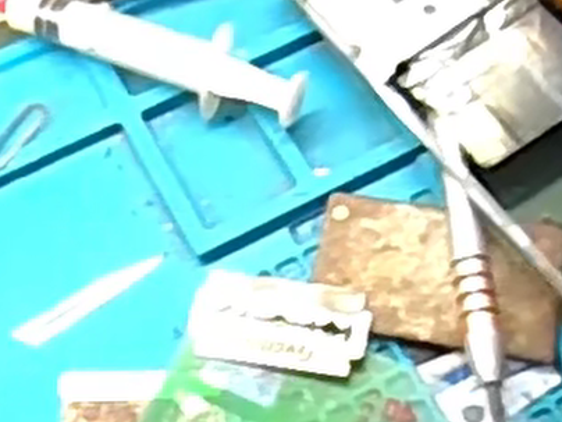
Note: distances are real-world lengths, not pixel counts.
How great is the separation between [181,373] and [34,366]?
0.121ft

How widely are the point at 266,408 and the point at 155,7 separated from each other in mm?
122

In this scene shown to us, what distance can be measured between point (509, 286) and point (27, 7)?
6.02 inches

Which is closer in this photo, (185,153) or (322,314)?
(322,314)

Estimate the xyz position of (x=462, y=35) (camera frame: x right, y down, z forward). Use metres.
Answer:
(0.049, -0.048, 0.300)

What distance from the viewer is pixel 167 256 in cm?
28.5

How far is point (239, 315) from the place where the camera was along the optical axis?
0.901 feet

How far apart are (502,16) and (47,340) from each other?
147 mm

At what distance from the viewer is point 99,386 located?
0.269 meters

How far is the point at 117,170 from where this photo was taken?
301 mm

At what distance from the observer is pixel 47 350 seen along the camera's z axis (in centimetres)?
27.7

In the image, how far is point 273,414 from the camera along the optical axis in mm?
264

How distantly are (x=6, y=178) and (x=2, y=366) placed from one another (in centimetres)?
5.3

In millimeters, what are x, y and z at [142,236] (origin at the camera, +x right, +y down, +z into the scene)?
(-36, 6, 290)

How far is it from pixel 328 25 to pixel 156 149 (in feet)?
0.192

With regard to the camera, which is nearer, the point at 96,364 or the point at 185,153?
the point at 96,364

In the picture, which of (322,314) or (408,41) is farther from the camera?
(408,41)

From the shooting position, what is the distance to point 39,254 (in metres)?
0.291

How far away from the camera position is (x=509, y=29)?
0.299 metres

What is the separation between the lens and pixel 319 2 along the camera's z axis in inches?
12.17

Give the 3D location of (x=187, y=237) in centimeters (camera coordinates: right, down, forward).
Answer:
(-2.4, 0.7, 28.6)
